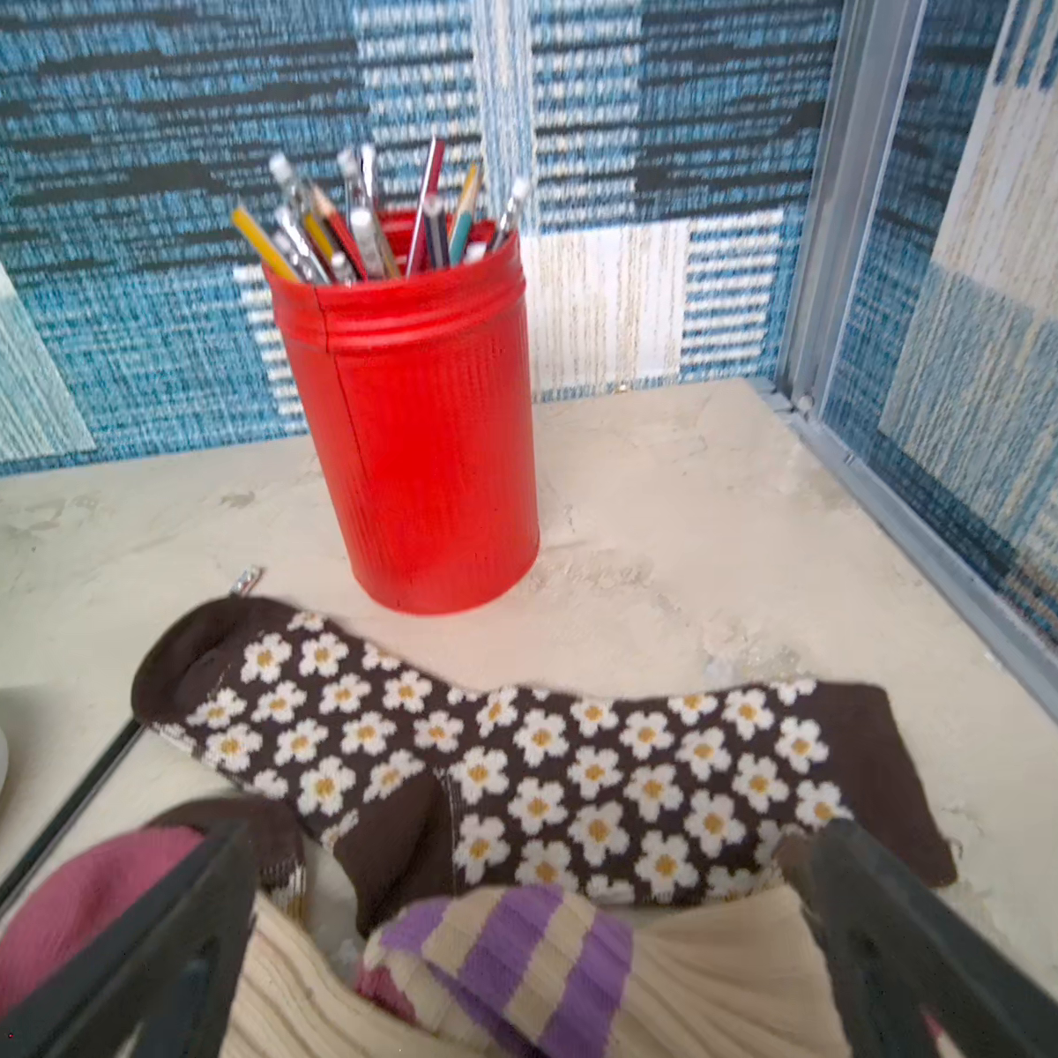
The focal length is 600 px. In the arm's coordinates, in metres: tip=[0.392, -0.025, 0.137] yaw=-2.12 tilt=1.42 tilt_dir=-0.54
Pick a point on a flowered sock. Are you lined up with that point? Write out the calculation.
Flowered sock: pixel (520, 753)
Where the gripper would land, going straight down: (558, 1042)
Gap right in the image ≈ -0.014 m
Gap up in the image ≈ 0.096 m
Image right, in the arm's axes = (cos(yaw), sin(yaw)) = (cos(-2.12), sin(-2.12)) = (-0.522, -0.853)
Image up, in the arm's axes = (-sin(yaw), cos(yaw)) = (0.853, -0.522)
Move = gap right × image right + gap up × image up = -0.014 × (-0.522, -0.853) + 0.096 × (0.853, -0.522) = (0.089, -0.038) m
New position = tip + move = (0.392, -0.025) + (0.089, -0.038) = (0.481, -0.063) m
Length of the move = √(0.089² + (-0.038)²) = 0.097 m
Lined up (within 0.02 m)? 0.097 ≥ 0.02, so no
